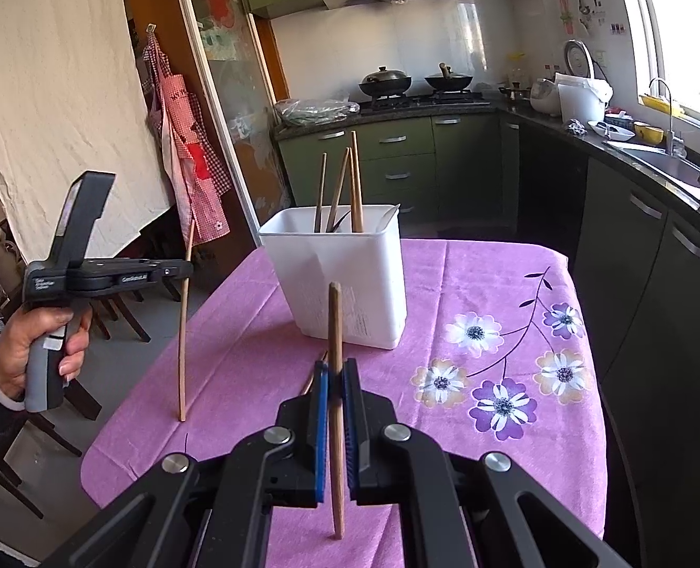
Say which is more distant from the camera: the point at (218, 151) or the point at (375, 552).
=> point at (218, 151)
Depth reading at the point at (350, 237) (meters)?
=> 0.292
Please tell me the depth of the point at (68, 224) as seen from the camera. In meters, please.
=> 0.181
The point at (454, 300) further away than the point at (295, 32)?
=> no
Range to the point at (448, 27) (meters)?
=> 1.629
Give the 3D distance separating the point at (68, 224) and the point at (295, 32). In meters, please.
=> 2.300
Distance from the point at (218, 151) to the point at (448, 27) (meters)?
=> 1.786
